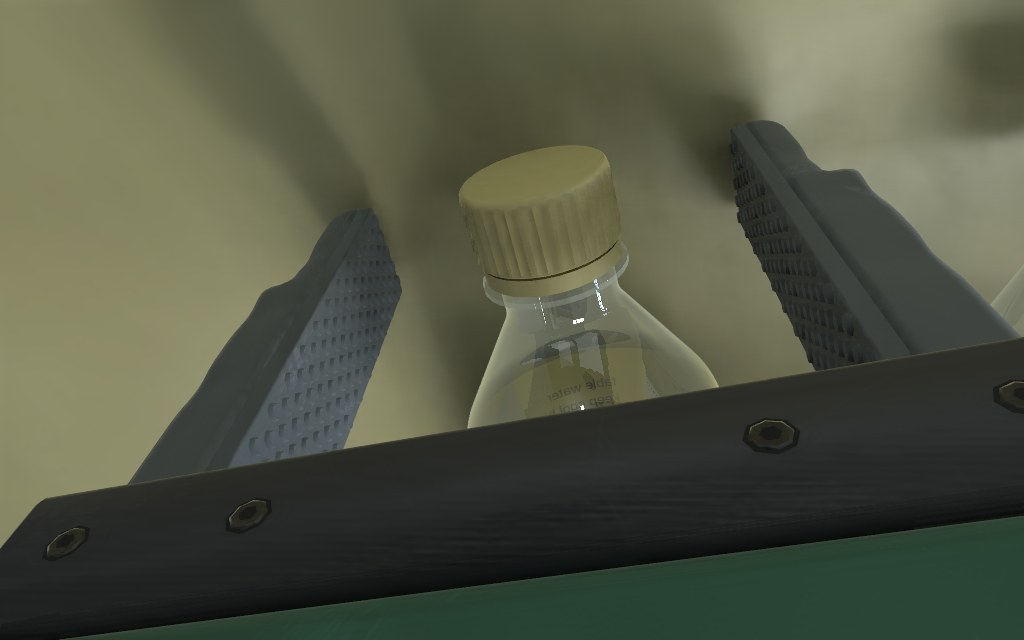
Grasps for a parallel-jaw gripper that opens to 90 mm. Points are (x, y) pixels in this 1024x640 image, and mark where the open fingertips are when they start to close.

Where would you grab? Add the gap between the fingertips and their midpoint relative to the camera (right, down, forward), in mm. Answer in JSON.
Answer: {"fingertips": [[405, 137], [663, 253]], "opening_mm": 64, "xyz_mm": [6, -28, 172]}

